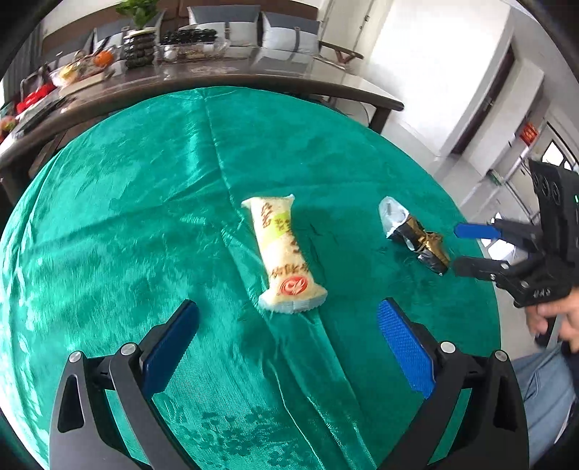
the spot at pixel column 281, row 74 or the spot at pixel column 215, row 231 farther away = the spot at pixel column 281, row 74
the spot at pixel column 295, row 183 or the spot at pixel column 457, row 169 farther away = the spot at pixel column 457, row 169
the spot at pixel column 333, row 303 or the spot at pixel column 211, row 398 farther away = the spot at pixel column 333, row 303
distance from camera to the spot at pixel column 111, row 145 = 0.199 m
